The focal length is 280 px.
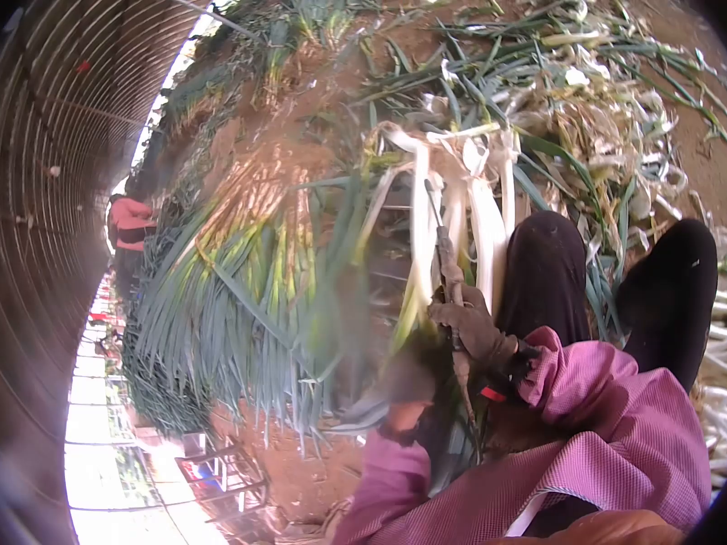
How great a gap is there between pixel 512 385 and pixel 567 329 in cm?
11.8

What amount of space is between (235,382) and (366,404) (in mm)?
516

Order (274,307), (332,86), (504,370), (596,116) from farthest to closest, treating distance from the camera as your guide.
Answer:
(332,86) → (274,307) → (596,116) → (504,370)

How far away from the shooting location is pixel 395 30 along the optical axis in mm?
1110

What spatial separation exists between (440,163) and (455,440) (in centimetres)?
50.6

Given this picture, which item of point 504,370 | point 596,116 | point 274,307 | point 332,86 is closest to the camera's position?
point 504,370

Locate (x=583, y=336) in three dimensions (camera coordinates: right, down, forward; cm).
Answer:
(32.7, 9.7, 31.1)

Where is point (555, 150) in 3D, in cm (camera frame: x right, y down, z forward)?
(42.8, -26.7, 46.6)

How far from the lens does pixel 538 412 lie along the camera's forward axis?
278mm

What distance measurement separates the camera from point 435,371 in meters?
0.41

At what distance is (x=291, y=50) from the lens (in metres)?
1.49

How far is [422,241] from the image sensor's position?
0.47 m

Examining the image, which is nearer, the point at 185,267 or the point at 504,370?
the point at 504,370

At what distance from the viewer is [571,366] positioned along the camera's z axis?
0.858ft

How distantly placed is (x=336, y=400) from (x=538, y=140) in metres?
0.79

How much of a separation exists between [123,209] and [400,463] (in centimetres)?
304.5

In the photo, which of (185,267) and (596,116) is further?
(185,267)

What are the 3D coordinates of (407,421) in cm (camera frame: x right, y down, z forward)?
(6.7, 22.3, 37.1)

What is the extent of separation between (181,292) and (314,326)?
47.9 cm

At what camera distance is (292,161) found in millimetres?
851

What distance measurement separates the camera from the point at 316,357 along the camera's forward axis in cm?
66.5

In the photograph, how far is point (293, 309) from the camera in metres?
0.71

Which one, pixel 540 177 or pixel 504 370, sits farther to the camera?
pixel 540 177
